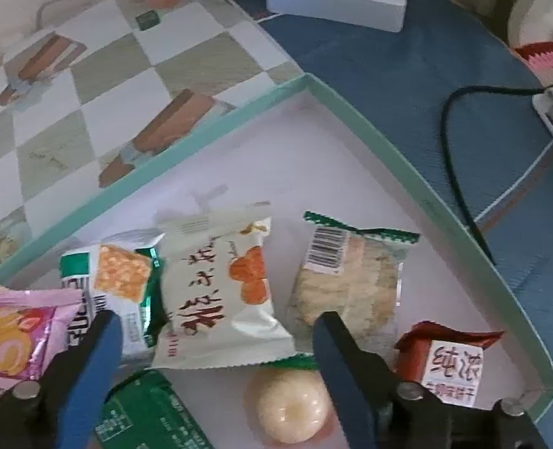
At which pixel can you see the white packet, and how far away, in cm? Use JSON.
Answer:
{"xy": [213, 300], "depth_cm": 16.3}

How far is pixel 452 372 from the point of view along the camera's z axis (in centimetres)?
14.7

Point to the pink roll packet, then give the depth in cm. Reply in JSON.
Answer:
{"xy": [13, 336], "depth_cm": 12.6}

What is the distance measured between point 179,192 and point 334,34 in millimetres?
174

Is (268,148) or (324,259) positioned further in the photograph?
(268,148)

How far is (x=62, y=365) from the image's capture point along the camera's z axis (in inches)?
2.94

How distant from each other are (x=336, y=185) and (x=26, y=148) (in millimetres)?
234

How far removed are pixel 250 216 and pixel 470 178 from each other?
140mm

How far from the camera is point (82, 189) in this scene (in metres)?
0.222

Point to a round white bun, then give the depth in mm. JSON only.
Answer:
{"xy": [289, 403], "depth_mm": 136}

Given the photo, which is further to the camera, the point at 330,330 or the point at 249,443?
the point at 249,443

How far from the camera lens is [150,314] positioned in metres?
0.165

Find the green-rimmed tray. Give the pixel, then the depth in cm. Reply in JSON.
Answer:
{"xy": [438, 203], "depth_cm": 17.6}

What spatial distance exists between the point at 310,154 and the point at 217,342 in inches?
4.85

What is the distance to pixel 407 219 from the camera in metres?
0.202

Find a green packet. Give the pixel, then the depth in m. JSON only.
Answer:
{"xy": [159, 445], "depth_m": 0.140}

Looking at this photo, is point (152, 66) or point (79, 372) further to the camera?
point (152, 66)

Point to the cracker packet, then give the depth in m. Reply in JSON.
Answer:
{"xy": [347, 282], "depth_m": 0.169}

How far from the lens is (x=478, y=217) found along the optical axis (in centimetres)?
20.3

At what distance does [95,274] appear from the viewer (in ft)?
0.558

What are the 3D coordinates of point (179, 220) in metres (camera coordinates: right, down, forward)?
(-0.054, -0.002, 0.204)

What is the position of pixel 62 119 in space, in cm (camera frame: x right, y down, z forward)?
(-16.5, -8.3, 24.9)

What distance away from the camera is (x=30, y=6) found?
10.90 inches
